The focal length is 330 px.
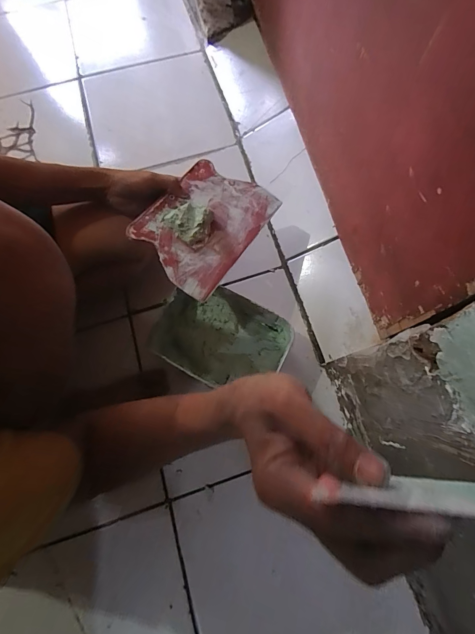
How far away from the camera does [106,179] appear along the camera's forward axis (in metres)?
0.447

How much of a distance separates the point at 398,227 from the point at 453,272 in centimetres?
8.9

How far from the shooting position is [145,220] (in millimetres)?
447

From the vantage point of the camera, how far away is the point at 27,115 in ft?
2.417

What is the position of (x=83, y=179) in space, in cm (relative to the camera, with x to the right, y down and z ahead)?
(-21.0, -19.8, 44.3)

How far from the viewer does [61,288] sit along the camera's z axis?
0.851 feet

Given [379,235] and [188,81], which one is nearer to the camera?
[379,235]

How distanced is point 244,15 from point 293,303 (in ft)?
2.229

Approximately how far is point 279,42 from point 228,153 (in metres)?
0.227

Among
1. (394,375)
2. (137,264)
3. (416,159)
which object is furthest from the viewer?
(137,264)

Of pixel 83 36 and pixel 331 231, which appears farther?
pixel 83 36

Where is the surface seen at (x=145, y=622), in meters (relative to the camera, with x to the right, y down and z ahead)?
(-0.120, 0.401, 0.499)

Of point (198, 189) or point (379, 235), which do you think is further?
point (198, 189)

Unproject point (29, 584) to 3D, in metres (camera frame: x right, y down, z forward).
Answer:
(-0.280, 0.353, 0.507)

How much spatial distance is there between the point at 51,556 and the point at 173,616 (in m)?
0.188

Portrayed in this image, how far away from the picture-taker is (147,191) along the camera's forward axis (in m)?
0.463

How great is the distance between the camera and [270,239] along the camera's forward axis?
0.611 m

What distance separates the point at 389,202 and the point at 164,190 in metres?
0.303

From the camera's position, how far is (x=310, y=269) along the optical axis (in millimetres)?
571

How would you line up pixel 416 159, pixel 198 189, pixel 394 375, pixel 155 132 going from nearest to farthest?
pixel 416 159
pixel 394 375
pixel 198 189
pixel 155 132

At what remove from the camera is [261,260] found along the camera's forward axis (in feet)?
1.981

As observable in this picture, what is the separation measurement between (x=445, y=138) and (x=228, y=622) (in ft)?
2.063

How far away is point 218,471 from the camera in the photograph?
0.527 metres
